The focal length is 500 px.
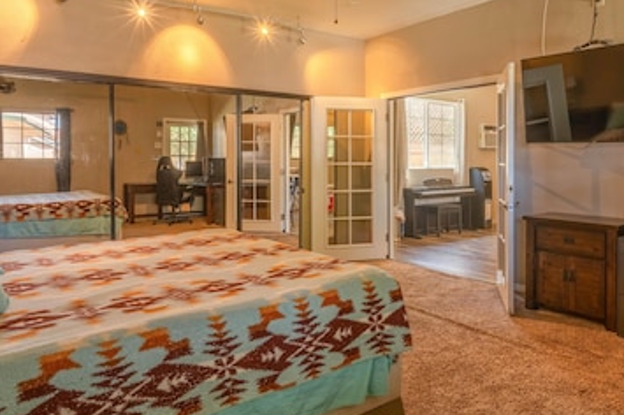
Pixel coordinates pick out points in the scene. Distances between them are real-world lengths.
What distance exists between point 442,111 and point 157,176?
519 centimetres

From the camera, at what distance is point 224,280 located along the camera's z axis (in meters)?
2.21

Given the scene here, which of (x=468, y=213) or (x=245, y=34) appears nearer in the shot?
(x=245, y=34)

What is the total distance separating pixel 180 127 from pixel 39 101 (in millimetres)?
1157

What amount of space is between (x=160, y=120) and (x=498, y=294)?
3541 millimetres

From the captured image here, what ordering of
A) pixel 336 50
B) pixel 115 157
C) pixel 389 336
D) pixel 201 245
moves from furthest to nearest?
1. pixel 336 50
2. pixel 115 157
3. pixel 201 245
4. pixel 389 336

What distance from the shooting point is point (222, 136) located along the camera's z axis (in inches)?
215

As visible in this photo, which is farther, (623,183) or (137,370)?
(623,183)

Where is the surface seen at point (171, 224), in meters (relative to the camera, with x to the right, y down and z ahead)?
(-1.34, 0.14, 5.26)

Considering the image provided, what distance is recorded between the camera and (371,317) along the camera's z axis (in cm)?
212

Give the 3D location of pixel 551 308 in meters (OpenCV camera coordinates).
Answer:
(1.88, 0.79, 3.73)

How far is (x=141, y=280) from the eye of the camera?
7.54ft

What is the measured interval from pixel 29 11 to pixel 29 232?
1.77 meters

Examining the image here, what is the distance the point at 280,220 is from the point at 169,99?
84.0 inches

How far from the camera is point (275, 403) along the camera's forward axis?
191cm

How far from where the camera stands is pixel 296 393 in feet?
6.41

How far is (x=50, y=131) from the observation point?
180 inches

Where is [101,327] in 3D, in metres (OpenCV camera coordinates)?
(-0.63, 0.36, 1.71)

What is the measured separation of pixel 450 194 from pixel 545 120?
3783mm

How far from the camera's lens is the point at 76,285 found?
89.8 inches

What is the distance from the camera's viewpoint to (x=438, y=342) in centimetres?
330

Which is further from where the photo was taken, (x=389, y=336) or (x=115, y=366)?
(x=389, y=336)

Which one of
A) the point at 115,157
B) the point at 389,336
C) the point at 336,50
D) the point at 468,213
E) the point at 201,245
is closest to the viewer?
the point at 389,336
